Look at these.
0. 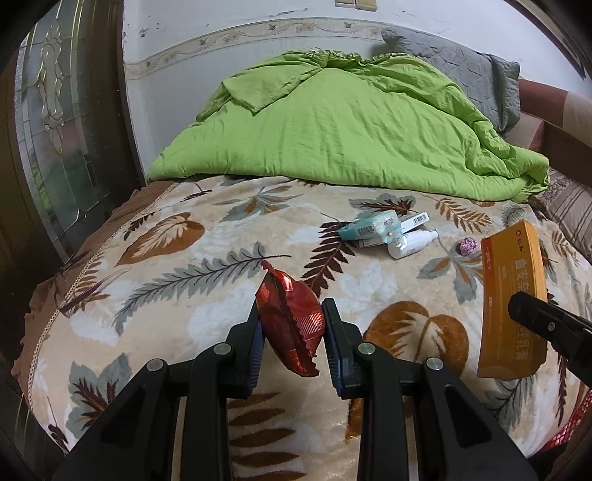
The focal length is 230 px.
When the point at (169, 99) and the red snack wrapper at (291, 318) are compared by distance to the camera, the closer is the red snack wrapper at (291, 318).
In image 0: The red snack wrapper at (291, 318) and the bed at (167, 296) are 22.1 cm apart.
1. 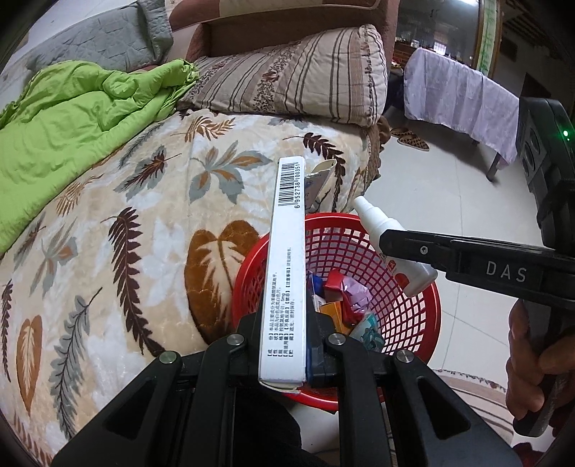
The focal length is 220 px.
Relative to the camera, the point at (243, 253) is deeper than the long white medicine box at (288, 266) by 16.7 cm.
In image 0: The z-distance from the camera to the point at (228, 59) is 66.3 cm.
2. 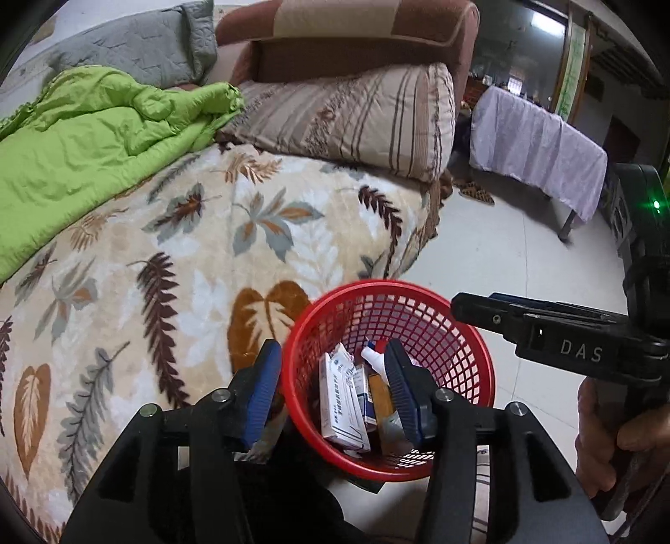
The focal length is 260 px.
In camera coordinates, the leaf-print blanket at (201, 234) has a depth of 33.0 cm.
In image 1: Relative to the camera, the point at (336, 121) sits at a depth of 44.3 cm.
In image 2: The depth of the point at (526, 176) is 128.7 cm.
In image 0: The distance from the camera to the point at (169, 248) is 31.5 cm.
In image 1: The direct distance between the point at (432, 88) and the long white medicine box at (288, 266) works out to 183.2 cm.
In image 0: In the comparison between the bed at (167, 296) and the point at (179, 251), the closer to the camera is the bed at (167, 296).
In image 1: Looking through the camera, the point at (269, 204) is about 29.0 cm away.
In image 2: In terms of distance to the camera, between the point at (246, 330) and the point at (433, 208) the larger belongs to the point at (433, 208).
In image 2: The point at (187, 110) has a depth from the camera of 48.0 cm.
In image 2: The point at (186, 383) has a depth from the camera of 19.5 cm.
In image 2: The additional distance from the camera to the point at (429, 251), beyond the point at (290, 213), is 65.3 cm.
